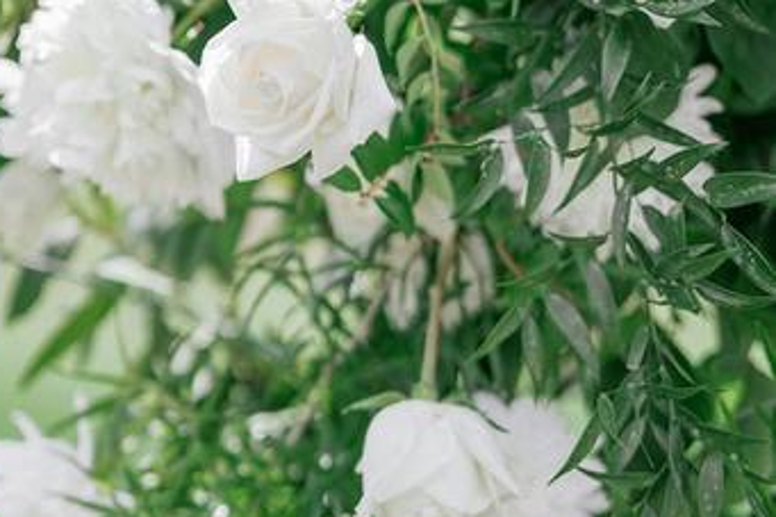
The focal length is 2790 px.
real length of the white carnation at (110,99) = 9 cm.
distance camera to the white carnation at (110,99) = 95 cm.
